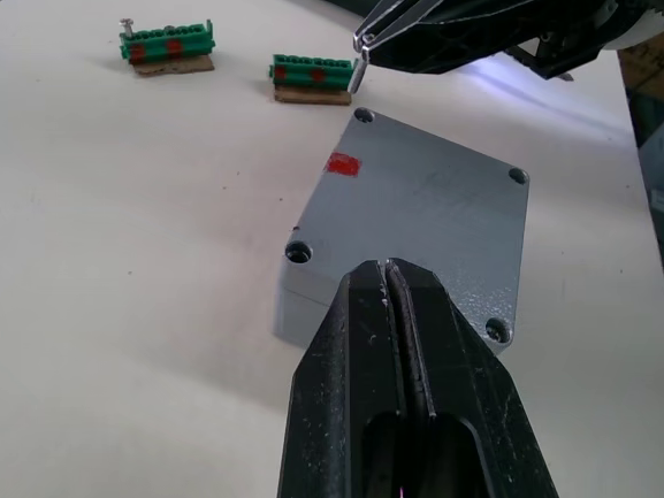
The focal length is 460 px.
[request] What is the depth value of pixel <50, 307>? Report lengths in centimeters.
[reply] 16.8 cm
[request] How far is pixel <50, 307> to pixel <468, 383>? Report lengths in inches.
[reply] 6.4 in
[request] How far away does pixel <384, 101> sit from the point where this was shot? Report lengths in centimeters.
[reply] 26.9 cm
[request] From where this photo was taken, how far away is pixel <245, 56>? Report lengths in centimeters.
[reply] 26.7 cm
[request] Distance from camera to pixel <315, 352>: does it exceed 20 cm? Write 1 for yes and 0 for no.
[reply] 0
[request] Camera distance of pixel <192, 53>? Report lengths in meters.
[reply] 0.250 m
